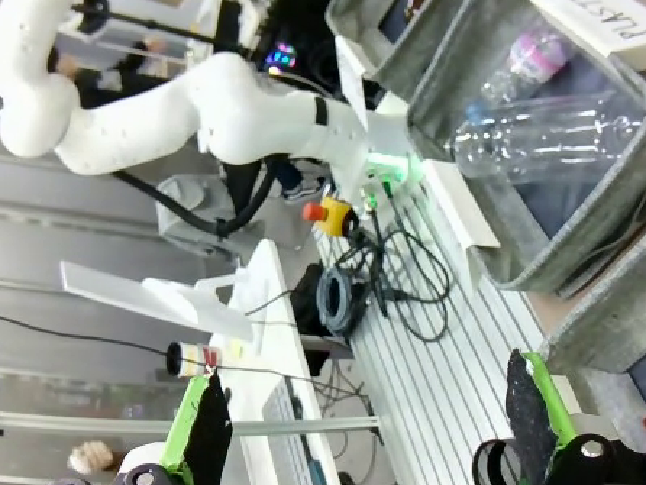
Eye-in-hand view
Query: Who is nearer to the camera, the point at <448, 316> or the point at <7, 258>?
Result: The point at <448, 316>.
Query: Who is nearer to the camera, the point at <619, 7> or the point at <407, 455>?
Result: The point at <619, 7>.
Query: Who is nearer to the camera, the point at <326, 462> or the point at <575, 395>?
Result: The point at <575, 395>.
Query: Depth estimate for the point at <430, 206>, please.
Result: Roughly 88.8 cm.
Query: Estimate the true distance between the point at <430, 206> and the point at <619, 7>.
Result: Roughly 52.4 cm.
Query: From the point at <7, 258>, how far is the point at <326, 462>?
Result: Roughly 272.0 cm.
